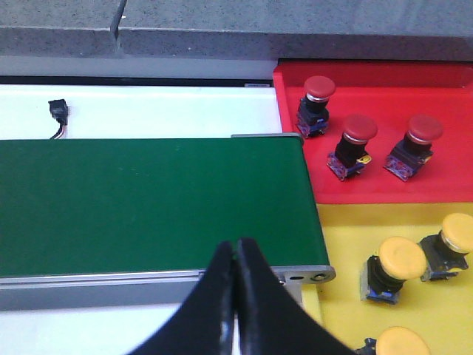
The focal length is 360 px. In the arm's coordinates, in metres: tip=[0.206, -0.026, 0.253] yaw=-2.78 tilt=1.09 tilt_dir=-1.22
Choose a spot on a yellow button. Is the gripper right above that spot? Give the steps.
Yellow button: at (403, 259)
Where the gripper would land: below the picture
Offset right in the picture ≈ 0.133 m
Offset up in the picture ≈ 0.089 m
Picture right, in the arm's axes = (cos(yaw), sin(yaw)) = (cos(-2.78), sin(-2.78)) = (-0.935, -0.354)
Picture up, in the arm's axes = (-sin(yaw), cos(yaw)) = (0.354, -0.935)
Move = offset right × picture right + offset up × picture up = 0.133 × (-0.935, -0.354) + 0.089 × (0.354, -0.935) = (-0.093, -0.130) m
Target = tip + move = (0.206, -0.026) + (-0.093, -0.130) = (0.113, -0.156) m
Distance to move = √((-0.093)² + (-0.130)²) = 0.160 m
Lined up (within 0.02 m)? 0.160 ≥ 0.02, so no
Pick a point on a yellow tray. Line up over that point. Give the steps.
Yellow tray: at (436, 310)
Where the gripper would land: below the picture
Offset right in the picture ≈ 0.186 m
Offset up in the picture ≈ 0.076 m
Picture right, in the arm's axes = (cos(yaw), sin(yaw)) = (cos(-2.78), sin(-2.78)) = (-0.935, -0.354)
Picture up, in the arm's axes = (-sin(yaw), cos(yaw)) = (0.354, -0.935)
Move = offset right × picture right + offset up × picture up = 0.186 × (-0.935, -0.354) + 0.076 × (0.354, -0.935) = (-0.147, -0.137) m
Target = tip + move = (0.206, -0.026) + (-0.147, -0.137) = (0.059, -0.163) m
Distance to move = √((-0.147)² + (-0.137)²) = 0.201 m
Lined up already (within 0.02 m)? 0.201 ≥ 0.02, so no
